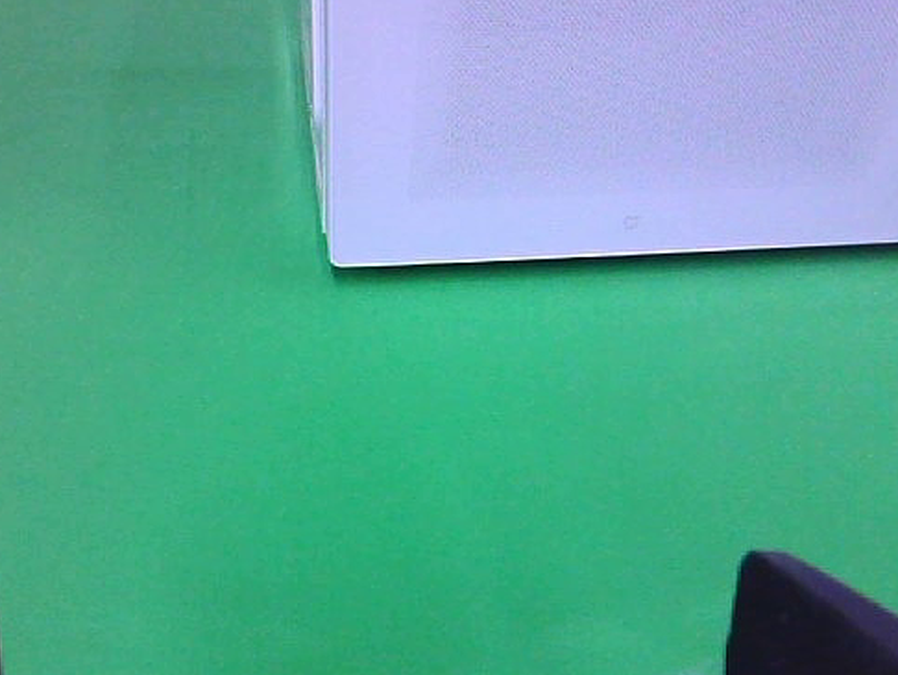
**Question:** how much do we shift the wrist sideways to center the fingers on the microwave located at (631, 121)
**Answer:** 15.1 cm right.

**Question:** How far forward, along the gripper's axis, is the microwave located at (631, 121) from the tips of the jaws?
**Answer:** 41.9 cm.

